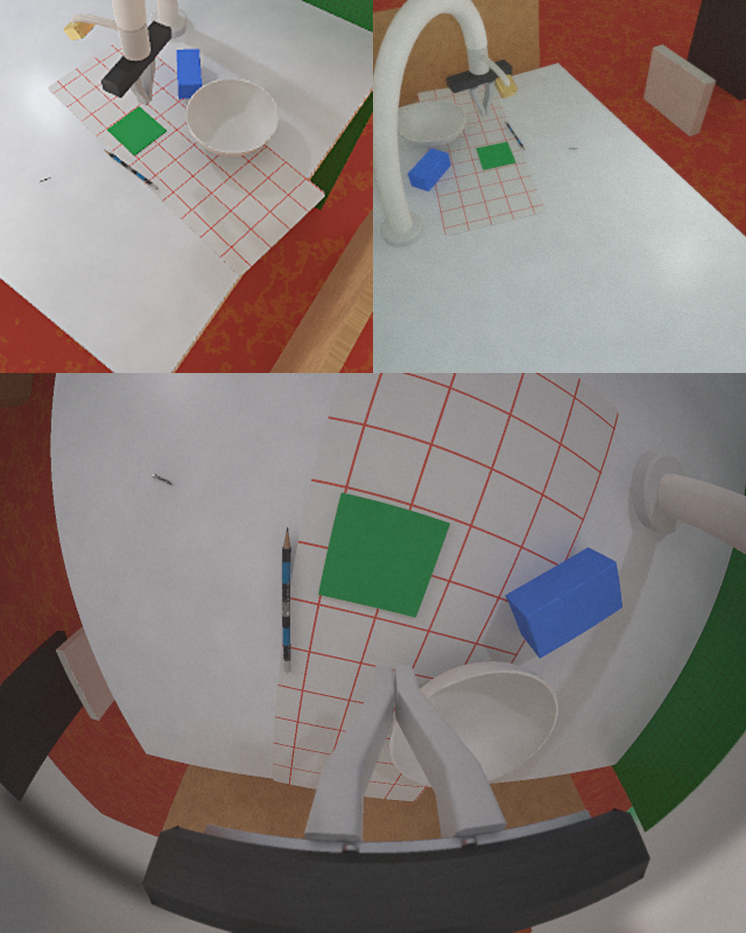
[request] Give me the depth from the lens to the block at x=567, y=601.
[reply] 20.9 centimeters
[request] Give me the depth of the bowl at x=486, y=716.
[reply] 34.0 centimeters
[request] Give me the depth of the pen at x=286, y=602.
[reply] 25.1 centimeters
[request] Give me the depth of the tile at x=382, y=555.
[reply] 23.3 centimeters
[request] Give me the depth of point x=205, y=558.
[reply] 23.3 centimeters
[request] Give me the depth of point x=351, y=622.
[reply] 27.2 centimeters
